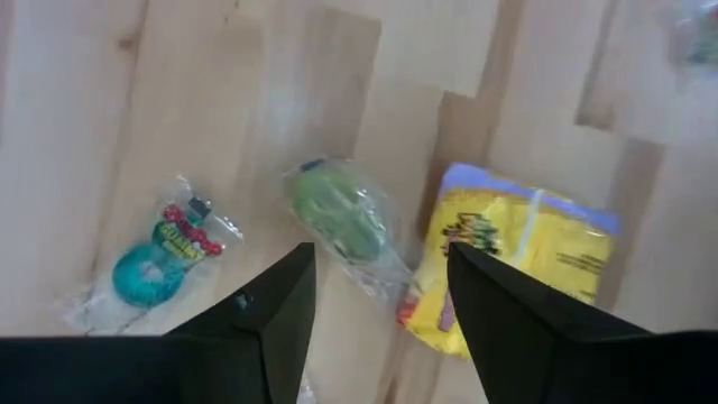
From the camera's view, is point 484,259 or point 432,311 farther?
point 432,311

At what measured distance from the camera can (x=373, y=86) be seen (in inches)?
5.68

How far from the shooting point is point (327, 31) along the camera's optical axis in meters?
0.140

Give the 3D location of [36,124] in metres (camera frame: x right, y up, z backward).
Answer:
(-0.122, 0.029, -0.138)

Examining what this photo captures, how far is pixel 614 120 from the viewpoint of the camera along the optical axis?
0.499 ft

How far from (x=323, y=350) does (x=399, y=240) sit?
0.191ft

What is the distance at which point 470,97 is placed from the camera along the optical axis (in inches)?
5.79

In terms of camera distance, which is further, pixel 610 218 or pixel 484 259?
pixel 610 218

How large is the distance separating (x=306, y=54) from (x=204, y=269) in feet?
0.314

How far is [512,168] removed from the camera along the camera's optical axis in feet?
0.500

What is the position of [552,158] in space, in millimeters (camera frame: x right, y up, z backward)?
(82, 17, -153)

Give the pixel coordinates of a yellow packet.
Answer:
(515, 258)

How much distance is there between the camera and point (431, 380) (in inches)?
6.44

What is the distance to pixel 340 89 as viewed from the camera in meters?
0.144

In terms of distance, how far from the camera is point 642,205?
158 millimetres

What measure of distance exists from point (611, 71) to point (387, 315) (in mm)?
138

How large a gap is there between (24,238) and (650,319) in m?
0.270

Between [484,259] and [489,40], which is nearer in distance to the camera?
[484,259]
